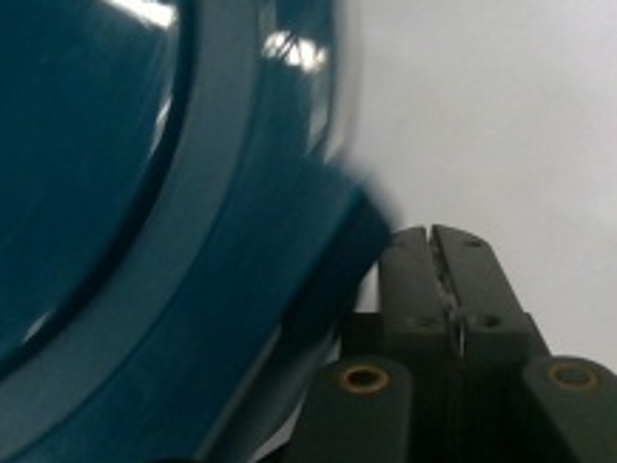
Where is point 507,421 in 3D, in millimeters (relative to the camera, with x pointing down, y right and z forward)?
(23, 24, 73)

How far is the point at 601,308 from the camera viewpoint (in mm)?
134

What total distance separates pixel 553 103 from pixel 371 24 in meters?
0.050

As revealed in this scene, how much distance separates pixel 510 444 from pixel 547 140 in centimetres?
9.1

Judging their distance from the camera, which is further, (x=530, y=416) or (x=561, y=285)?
(x=561, y=285)

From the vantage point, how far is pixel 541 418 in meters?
0.062

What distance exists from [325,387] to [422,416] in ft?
0.052

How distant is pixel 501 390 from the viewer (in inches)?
2.96

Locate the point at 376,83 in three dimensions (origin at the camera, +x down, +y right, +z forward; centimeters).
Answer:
(-3.7, 1.7, 15.3)

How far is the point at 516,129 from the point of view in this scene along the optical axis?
145 mm

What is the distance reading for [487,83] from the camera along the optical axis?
14.8 cm

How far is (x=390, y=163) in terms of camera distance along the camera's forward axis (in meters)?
0.149

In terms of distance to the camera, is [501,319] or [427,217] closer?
[501,319]

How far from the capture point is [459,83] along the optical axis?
0.149 metres

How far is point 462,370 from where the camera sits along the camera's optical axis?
0.249 ft

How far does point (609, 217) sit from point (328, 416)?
0.102 meters

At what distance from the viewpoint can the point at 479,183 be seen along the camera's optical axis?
0.144 meters

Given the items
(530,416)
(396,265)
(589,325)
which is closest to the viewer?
(530,416)

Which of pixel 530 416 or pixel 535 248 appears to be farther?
pixel 535 248

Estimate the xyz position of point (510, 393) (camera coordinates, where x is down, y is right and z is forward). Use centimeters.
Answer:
(1.9, 2.4, 7.2)

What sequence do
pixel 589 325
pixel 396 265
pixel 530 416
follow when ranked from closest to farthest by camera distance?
pixel 530 416 → pixel 396 265 → pixel 589 325

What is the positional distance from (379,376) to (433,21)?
0.110m
